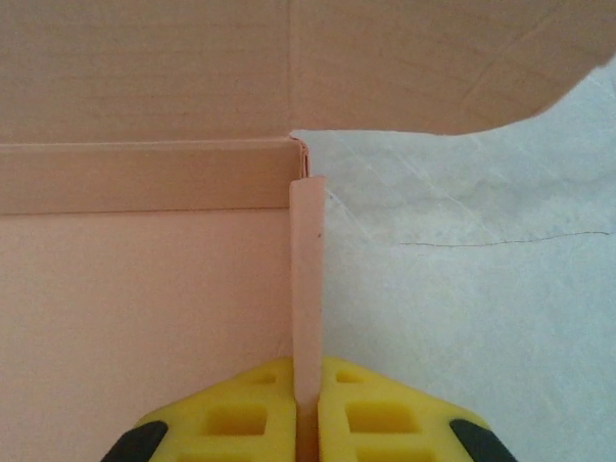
Depth to pixel x=467, y=344, please. No need to be exact. Tell me briefly.
Answer: Roughly 0.11 m.
Work out how far pixel x=231, y=338 is from pixel x=603, y=232. No need to be exact. Tell me briefly.
Answer: Roughly 0.11 m in a straight line.
Camera-to-pixel x=603, y=232 range? No need to be exact. Tell me briefly.
Answer: 0.12 m or so.
Depth to pixel x=203, y=187, please. No need to be exact. Tell me briefly.
Answer: Roughly 0.10 m.
Estimate the camera's range to pixel x=554, y=354. No need to be exact. Tell me briefly.
Answer: 0.12 m from the camera.
Find the depth of pixel x=529, y=247. No need to be exact. Answer in a sentence.
Answer: Pixel x=529, y=247 sits about 0.12 m away.
